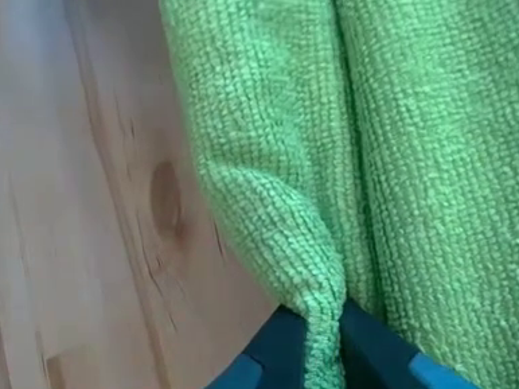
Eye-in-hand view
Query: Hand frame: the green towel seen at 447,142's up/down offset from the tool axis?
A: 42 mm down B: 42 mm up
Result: B
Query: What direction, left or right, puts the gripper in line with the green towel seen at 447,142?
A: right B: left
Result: A
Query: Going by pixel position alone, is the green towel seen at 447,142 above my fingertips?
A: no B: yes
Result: B
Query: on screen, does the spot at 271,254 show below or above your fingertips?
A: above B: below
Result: A
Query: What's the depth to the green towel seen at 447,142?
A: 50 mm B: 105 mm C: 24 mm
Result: B
